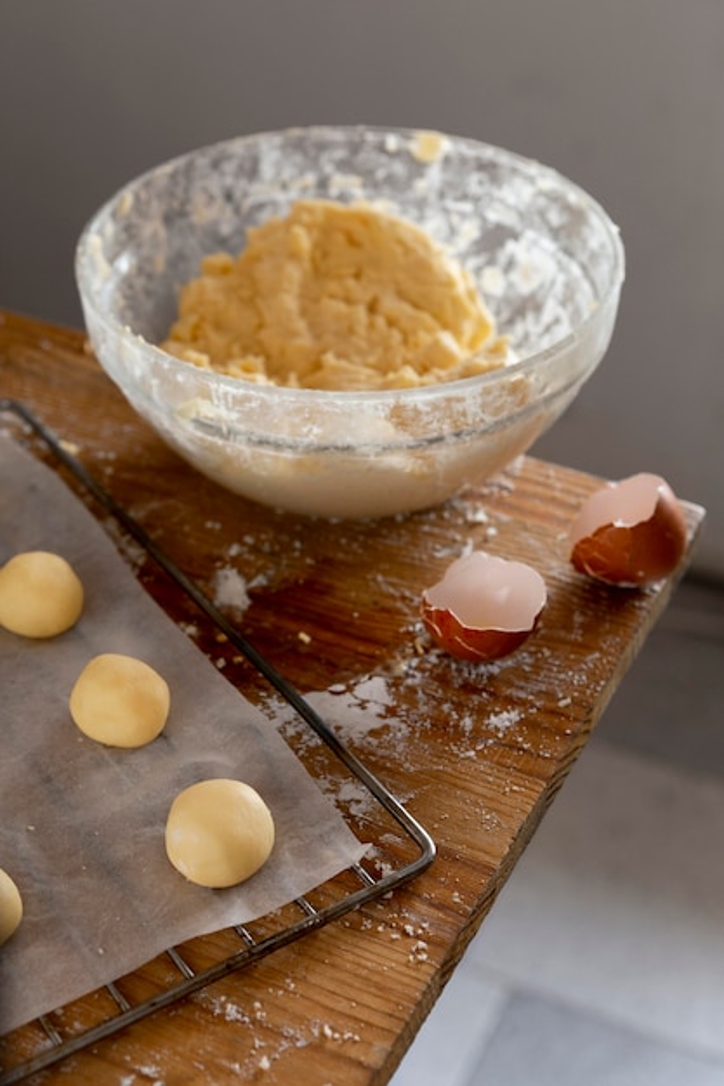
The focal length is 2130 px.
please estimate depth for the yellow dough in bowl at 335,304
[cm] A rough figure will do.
83
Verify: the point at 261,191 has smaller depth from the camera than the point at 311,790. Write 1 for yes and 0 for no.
0
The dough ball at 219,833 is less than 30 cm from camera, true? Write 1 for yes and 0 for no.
0
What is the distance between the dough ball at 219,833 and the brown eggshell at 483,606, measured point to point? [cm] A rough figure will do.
14
